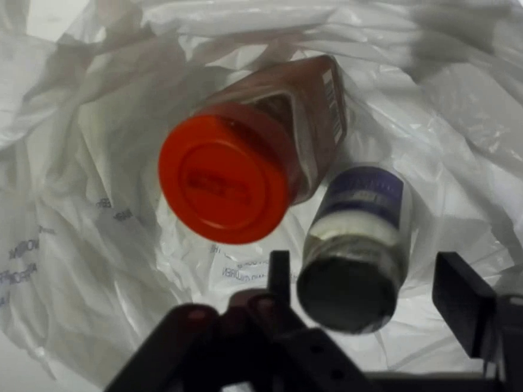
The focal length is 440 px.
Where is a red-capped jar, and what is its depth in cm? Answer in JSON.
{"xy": [247, 155], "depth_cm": 12.8}
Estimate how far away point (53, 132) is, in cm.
18.8
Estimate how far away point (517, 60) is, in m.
0.19
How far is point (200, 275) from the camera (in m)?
0.29
